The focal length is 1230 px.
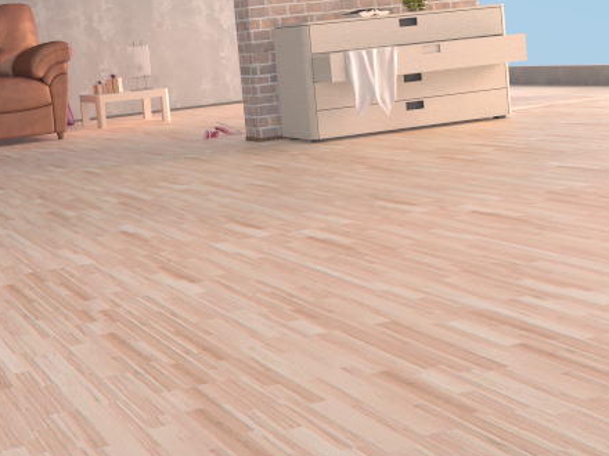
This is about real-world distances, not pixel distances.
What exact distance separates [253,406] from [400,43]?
4575 millimetres

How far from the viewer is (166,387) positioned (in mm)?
2105

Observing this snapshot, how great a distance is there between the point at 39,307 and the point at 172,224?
1.12 meters

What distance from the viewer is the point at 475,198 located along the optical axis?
392cm

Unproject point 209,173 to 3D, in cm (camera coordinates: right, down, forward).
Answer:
(-41, -24, 528)

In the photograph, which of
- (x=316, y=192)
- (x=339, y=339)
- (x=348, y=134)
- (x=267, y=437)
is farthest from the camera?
(x=348, y=134)

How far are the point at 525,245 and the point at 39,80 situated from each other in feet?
18.2

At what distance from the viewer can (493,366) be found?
2078 millimetres

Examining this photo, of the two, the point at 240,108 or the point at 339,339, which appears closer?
the point at 339,339

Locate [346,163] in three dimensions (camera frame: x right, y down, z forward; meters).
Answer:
(0.18, -0.27, 5.18)

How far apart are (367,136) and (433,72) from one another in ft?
1.62

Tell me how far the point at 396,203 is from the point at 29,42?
5295mm

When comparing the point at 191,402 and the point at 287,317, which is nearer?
the point at 191,402

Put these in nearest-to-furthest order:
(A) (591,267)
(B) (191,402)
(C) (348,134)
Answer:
(B) (191,402) < (A) (591,267) < (C) (348,134)

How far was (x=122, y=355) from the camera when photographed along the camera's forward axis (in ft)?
7.67

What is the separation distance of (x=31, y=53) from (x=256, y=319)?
5.92m

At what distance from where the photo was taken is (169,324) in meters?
2.56

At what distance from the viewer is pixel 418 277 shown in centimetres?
282

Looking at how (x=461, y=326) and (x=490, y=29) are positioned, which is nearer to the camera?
(x=461, y=326)

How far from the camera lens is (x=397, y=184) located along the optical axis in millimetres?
4403

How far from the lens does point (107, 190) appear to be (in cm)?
501

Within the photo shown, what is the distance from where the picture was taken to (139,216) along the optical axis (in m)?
4.17

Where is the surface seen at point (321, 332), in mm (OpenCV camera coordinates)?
(32, 200, 2393)
